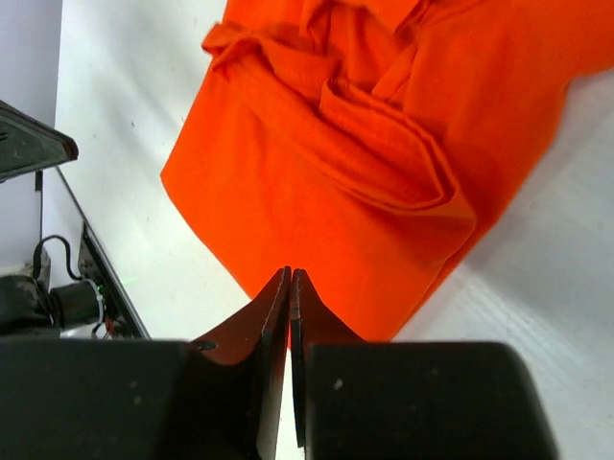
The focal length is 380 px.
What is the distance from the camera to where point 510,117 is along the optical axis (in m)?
0.149

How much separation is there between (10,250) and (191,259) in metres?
0.621

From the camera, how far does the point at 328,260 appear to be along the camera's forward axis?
0.734 ft

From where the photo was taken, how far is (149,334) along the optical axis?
1.524 feet

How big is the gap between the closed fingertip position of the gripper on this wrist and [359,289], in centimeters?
7.3

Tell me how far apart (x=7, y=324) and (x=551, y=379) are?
52.3 cm

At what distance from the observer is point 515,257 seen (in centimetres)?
16.7

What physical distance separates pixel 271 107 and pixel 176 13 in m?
0.171

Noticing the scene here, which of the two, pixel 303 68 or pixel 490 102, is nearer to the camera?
pixel 490 102

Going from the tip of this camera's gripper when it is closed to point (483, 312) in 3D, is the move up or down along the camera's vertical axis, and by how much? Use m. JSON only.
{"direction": "down", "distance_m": 0.021}

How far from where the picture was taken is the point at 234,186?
0.275m

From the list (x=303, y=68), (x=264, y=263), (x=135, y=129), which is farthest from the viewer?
(x=135, y=129)

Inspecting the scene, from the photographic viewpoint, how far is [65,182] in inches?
23.64

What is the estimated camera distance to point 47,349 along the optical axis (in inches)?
1.31

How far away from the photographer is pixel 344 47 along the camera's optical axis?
0.664 feet

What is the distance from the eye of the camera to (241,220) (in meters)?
0.277

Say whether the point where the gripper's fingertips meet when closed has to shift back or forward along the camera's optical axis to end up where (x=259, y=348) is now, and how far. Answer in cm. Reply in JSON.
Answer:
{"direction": "back", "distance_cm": 7.8}

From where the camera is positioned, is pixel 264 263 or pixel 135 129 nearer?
pixel 264 263

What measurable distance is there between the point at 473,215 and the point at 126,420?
5.99 inches

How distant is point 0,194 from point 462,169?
0.798 metres

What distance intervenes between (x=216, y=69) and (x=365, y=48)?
0.380 feet

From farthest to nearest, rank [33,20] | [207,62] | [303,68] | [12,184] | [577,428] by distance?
1. [12,184]
2. [33,20]
3. [207,62]
4. [303,68]
5. [577,428]

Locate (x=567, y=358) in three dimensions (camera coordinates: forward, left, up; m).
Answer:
(0.160, -0.112, -0.053)

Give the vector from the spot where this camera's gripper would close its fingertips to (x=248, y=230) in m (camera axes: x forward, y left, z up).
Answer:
(0.124, 0.036, 0.020)

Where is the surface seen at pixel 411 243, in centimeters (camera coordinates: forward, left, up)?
(18.8, -5.2, -0.4)

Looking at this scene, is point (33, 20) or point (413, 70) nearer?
point (413, 70)

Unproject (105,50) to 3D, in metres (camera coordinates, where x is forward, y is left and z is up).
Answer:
(0.428, 0.233, 0.214)
